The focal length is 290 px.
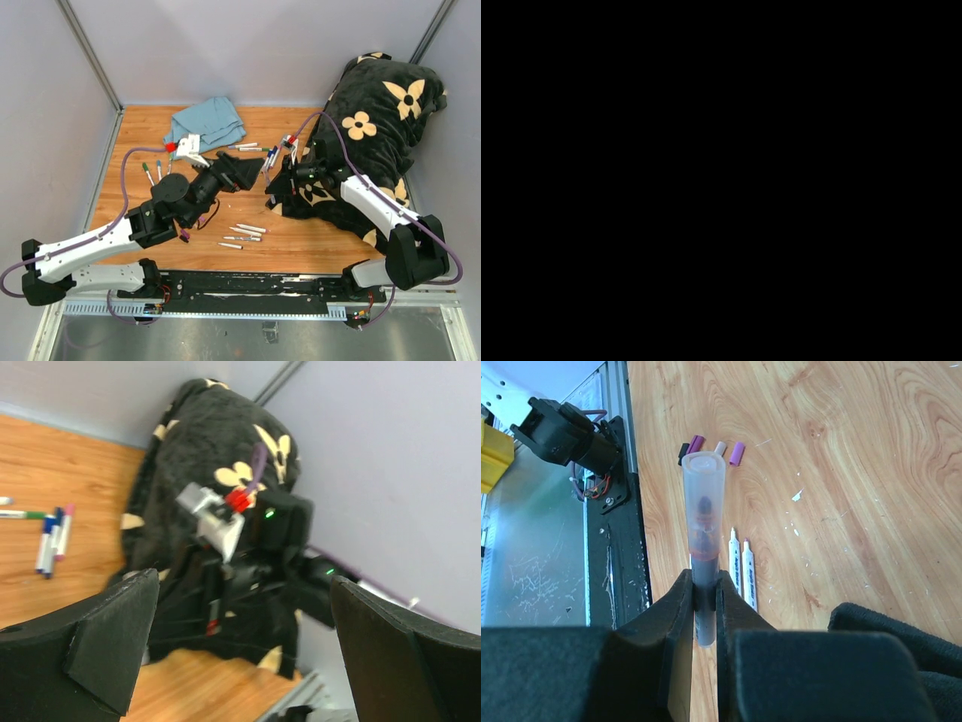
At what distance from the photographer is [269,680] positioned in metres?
0.66

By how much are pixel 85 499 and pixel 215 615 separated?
0.42 m

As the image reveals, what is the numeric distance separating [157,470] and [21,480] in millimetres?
235

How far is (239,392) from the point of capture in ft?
2.64

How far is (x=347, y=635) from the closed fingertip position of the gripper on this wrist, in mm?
55

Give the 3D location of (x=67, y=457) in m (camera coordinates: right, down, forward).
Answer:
(-0.368, -0.180, 0.603)

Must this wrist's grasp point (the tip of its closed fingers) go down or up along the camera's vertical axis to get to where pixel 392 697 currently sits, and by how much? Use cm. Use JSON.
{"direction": "down", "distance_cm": 2.6}

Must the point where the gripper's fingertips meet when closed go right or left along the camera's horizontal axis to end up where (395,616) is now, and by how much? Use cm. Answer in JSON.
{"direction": "right", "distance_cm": 4.9}

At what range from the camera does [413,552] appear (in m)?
0.65

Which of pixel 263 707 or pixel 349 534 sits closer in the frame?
pixel 263 707

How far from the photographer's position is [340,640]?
0.433 feet

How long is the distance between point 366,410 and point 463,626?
523mm

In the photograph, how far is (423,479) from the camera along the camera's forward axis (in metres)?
0.63

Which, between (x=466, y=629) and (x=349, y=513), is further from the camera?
(x=349, y=513)

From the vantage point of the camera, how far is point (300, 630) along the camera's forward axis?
82.4 centimetres

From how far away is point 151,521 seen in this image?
0.54 m

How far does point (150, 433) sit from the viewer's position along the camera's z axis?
791mm

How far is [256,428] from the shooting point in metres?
0.66

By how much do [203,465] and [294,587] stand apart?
13.35 inches

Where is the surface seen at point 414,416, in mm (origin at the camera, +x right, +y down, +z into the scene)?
(372, -281, 637)

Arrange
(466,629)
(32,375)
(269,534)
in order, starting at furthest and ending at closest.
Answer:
(466,629) → (32,375) → (269,534)

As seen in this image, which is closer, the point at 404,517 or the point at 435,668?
the point at 435,668

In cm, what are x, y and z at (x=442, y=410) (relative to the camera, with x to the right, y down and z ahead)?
(41.2, -28.0, 60.6)

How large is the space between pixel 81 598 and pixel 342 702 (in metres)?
0.68

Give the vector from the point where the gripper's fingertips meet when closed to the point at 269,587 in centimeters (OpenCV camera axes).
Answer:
(3.2, 3.5, 21.4)

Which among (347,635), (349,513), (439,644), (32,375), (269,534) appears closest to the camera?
(439,644)

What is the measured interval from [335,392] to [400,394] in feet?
0.51
